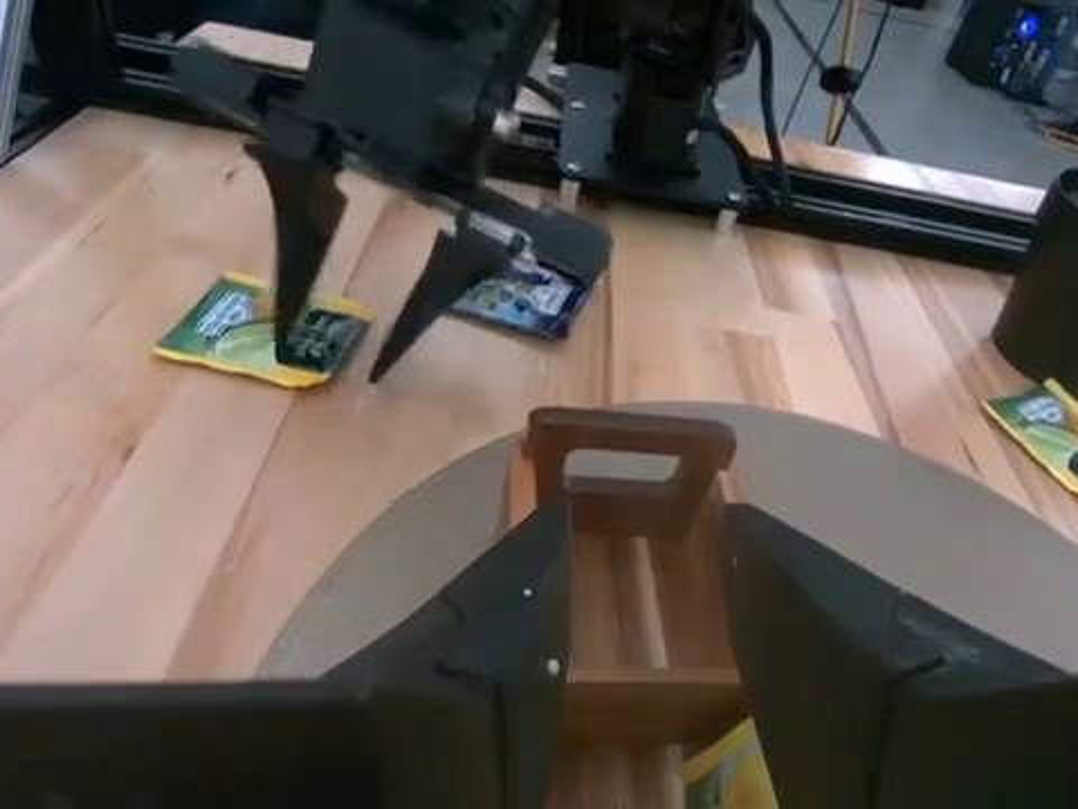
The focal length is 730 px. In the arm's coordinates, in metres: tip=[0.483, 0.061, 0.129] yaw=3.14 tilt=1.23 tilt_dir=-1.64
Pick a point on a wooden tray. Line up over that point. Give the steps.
Wooden tray: pixel (654, 704)
Where the gripper would land: below the picture
Offset right in the picture ≈ 0.028 m
Offset up in the picture ≈ 0.029 m
Picture right, in the arm's axes = (cos(yaw), sin(yaw)) = (cos(3.14), sin(3.14)) = (-1.000, 0.002)
Picture up, in the arm's axes = (-sin(yaw), cos(yaw)) = (-0.002, -1.000)
Move = offset right · picture right + offset up · picture up = 0.028 · (-1.000, 0.002) + 0.029 · (-0.002, -1.000) = (-0.028, -0.029) m
Target = tip + move = (0.483, 0.061) + (-0.028, -0.029) = (0.455, 0.032) m
Distance to move = √((-0.028)² + (-0.029)²) = 0.040 m
Lined up already (within 0.02 m)? 0.040 ≥ 0.02, so no
